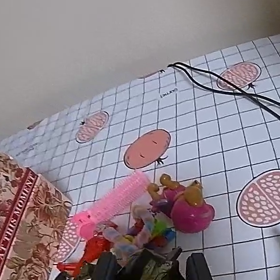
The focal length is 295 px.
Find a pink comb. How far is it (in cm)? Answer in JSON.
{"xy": [112, 205], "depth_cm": 33.8}
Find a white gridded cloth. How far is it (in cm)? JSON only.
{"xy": [238, 143], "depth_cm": 32.9}
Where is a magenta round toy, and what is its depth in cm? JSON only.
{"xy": [191, 212], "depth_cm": 26.4}
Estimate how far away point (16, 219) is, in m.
0.311
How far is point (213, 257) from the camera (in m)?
0.264
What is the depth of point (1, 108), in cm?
64.4
